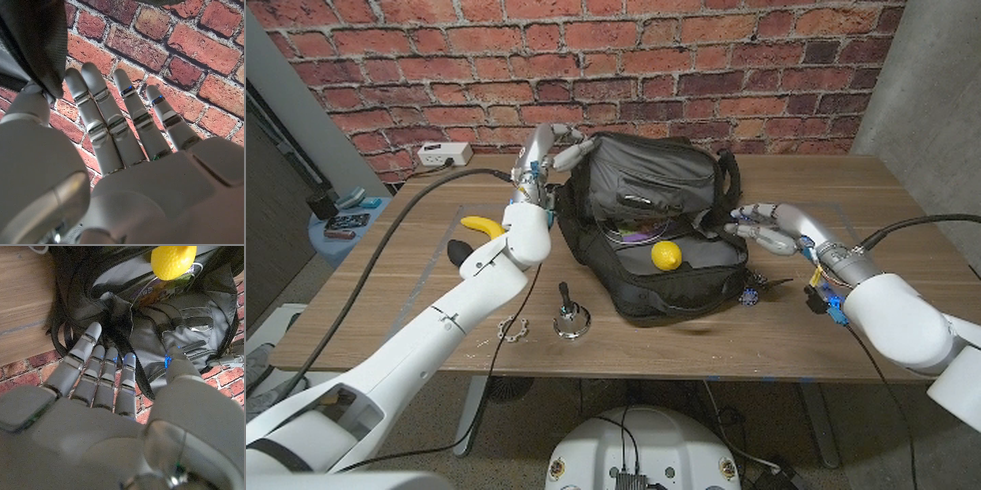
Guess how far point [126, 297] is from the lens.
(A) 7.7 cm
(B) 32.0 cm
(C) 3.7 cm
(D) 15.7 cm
B
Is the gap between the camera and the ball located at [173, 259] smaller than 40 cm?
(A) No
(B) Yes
B
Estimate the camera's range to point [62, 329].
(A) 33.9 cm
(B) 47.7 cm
B
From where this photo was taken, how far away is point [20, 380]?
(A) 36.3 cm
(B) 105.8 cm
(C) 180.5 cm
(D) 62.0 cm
D
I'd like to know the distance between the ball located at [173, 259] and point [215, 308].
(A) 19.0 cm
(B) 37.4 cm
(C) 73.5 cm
A
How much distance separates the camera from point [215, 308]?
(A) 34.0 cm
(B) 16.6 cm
A
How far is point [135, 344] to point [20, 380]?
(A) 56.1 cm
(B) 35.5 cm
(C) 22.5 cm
A
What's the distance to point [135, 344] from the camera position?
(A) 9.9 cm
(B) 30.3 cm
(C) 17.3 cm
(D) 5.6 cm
B
